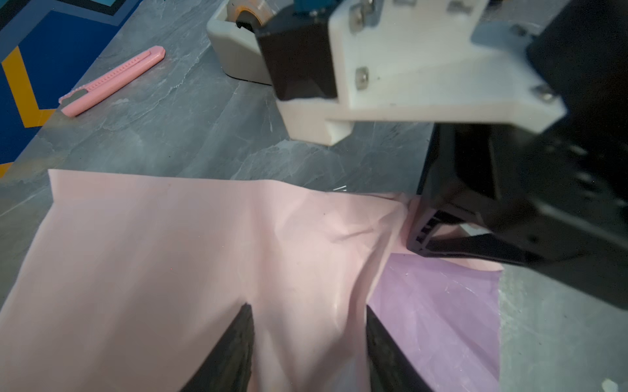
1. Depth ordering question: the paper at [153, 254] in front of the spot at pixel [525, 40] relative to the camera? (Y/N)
N.
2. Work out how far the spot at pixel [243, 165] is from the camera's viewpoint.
21.7 cm.
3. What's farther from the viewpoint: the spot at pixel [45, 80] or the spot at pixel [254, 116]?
The spot at pixel [45, 80].
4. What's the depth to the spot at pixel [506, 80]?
6.0 cm.
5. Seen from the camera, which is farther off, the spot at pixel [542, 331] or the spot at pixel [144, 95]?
The spot at pixel [144, 95].
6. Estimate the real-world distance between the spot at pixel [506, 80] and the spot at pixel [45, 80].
48.3 cm.
